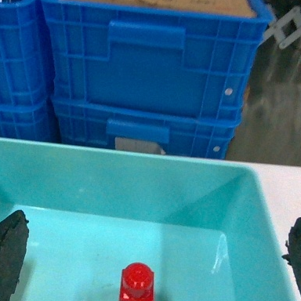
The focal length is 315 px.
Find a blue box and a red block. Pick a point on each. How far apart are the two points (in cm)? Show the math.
Blue box: pixel (100, 172), depth ≈ 35.8 cm
Red block: pixel (137, 292), depth ≈ 27.2 cm
Offset in the image plane ≈ 10.6 cm
Depth offset = 35.8 − 27.2 = 8.6 cm
Total distance = √(offset in the image plane² + depth offset²) = √(10.6² + 8.6²) = 13.6 cm
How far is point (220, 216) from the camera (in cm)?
37.0
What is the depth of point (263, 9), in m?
0.446
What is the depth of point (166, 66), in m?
0.460
